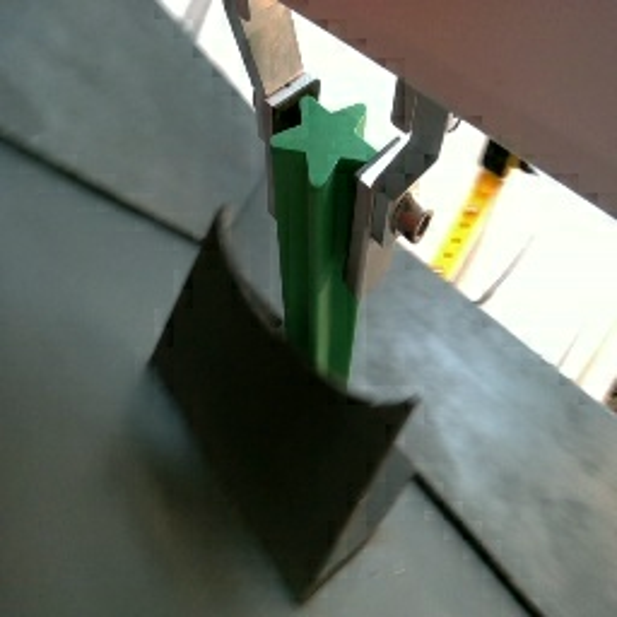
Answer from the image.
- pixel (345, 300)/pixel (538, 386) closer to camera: pixel (345, 300)
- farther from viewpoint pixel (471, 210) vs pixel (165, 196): pixel (471, 210)
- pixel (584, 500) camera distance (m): 0.333
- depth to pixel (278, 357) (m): 0.163
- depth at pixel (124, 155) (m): 0.377
